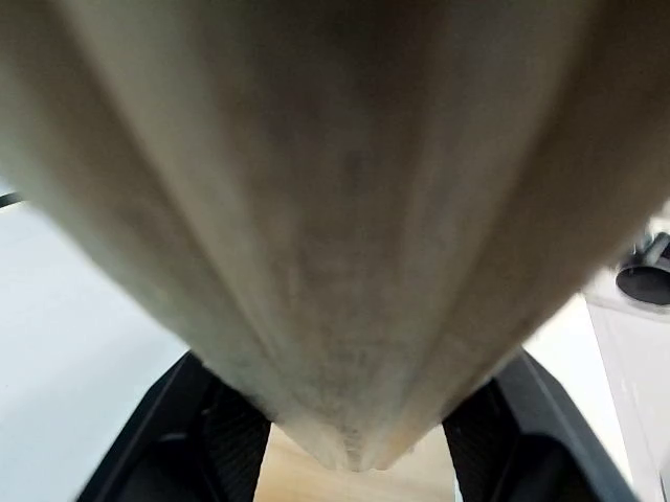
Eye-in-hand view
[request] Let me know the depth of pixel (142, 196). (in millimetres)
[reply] 42mm
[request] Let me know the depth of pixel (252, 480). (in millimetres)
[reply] 71mm
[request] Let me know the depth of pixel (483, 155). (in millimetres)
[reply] 38mm
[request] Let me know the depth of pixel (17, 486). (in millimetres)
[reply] 212mm
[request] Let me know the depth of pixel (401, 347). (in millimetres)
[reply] 54mm
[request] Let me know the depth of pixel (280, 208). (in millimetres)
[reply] 42mm
